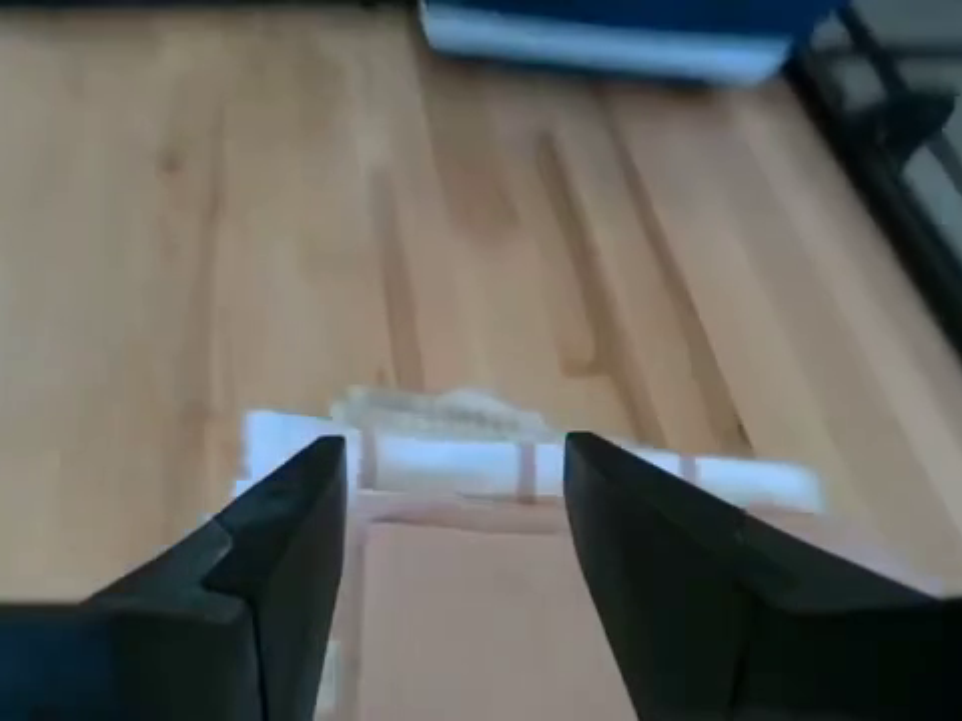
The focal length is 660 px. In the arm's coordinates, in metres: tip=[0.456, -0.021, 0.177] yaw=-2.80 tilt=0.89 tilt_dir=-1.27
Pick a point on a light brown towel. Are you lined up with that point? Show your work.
Light brown towel: at (488, 603)
Spot straight below the gripper: (405, 613)
Gap right in the image ≈ 0.029 m
Gap up in the image ≈ 0.004 m
Image right, in the arm's axes = (cos(yaw), sin(yaw)) = (cos(-2.80), sin(-2.80)) = (-0.942, -0.335)
Image up, in the arm's axes = (-sin(yaw), cos(yaw)) = (0.335, -0.942)
Move = gap right × image right + gap up × image up = 0.029 × (-0.942, -0.335) + 0.004 × (0.335, -0.942) = (-0.026, -0.013) m
Goal = tip + move = (0.456, -0.021) + (-0.026, -0.013) = (0.430, -0.034) m
Distance to move = √((-0.026)² + (-0.013)²) = 0.029 m
Lined up (within 0.02 m)? 0.029 ≥ 0.02, so no
